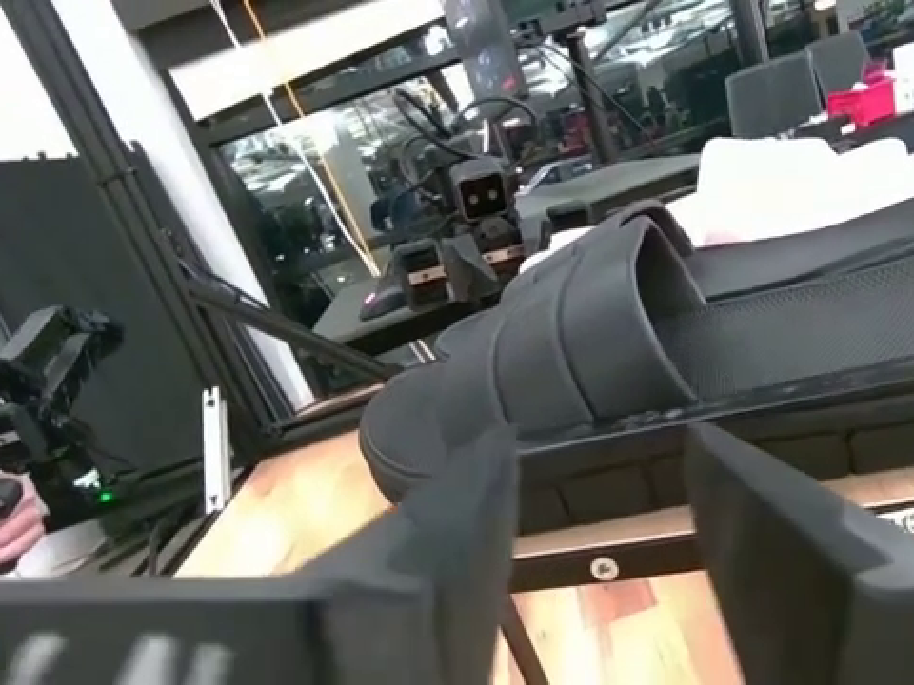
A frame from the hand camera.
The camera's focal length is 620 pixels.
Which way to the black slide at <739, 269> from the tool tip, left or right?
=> The black slide at <739, 269>? right.
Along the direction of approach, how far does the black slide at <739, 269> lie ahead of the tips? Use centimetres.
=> 17.0 cm ahead.
